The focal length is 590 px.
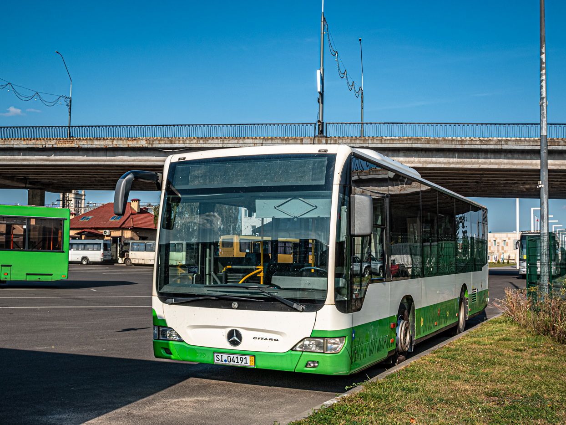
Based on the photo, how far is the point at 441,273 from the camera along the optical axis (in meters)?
10.9

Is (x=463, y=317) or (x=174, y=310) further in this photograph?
(x=463, y=317)

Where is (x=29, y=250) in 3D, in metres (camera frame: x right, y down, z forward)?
(-9.80, 1.48, 22.98)

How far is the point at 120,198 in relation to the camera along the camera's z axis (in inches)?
270

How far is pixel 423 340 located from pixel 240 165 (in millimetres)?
4804

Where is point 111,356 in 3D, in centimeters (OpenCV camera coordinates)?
(-265, 224, 920)

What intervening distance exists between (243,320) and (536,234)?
118 ft

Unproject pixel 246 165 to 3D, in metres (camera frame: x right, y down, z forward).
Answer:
(-0.44, -0.57, 7.22)

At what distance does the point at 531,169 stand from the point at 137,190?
29.7 m

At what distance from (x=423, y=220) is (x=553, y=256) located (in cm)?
750

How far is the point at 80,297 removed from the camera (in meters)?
20.0

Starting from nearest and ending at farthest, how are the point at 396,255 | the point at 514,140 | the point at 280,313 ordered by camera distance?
the point at 280,313 → the point at 396,255 → the point at 514,140

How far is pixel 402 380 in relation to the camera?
702 centimetres

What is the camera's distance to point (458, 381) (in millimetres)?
7118

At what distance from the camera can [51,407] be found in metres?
6.21

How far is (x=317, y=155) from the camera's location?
6.91m

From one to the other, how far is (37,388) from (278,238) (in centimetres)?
336

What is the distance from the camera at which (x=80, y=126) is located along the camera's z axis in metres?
38.6

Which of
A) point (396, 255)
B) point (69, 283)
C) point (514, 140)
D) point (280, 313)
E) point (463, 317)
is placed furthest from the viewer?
point (514, 140)

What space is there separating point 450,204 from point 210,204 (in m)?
6.30

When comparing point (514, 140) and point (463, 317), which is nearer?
point (463, 317)

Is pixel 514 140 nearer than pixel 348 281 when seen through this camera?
No

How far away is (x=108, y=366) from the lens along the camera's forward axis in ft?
27.7
